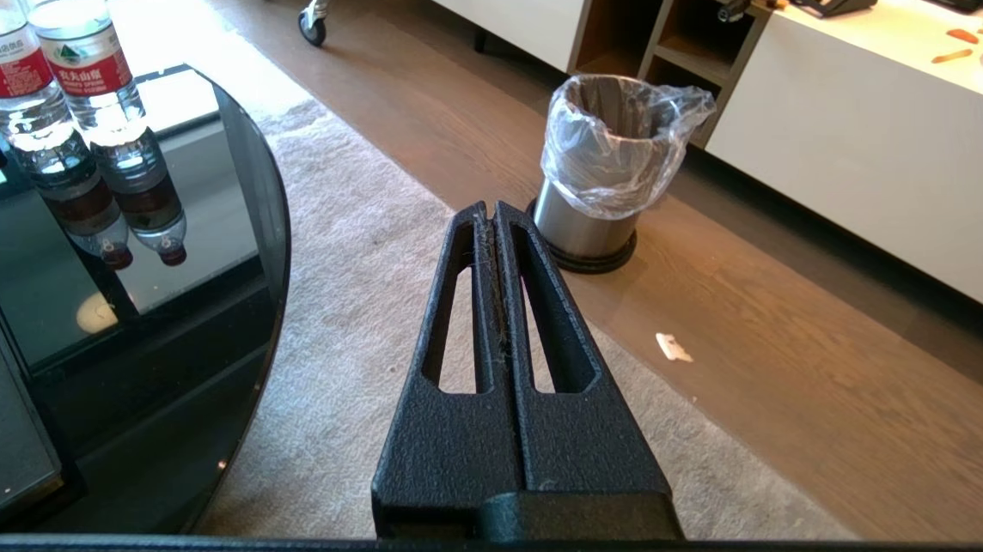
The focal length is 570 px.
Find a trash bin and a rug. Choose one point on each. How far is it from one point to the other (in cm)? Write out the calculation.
Trash bin: pixel (623, 121), depth ≈ 100.3 cm
Rug: pixel (370, 220), depth ≈ 114.6 cm
Offset in the image plane ≈ 49.7 cm
Depth offset = 114.6 − 100.3 = 14.3 cm
Distance = √(offset in the image plane² + depth offset²) = √(49.7² + 14.3²) = 51.7 cm
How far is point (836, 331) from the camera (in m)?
1.025
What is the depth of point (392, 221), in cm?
114.7
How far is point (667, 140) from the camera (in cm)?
85.2
